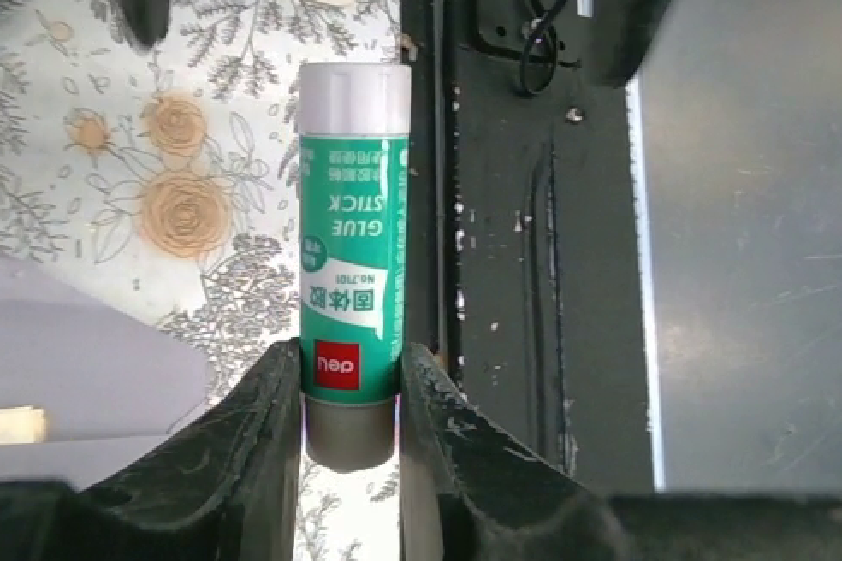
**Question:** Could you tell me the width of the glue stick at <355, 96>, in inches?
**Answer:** 0.7 in

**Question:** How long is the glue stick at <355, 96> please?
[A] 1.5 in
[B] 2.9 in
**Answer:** [B]

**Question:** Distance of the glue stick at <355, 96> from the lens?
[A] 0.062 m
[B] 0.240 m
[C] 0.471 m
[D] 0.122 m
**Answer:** [D]

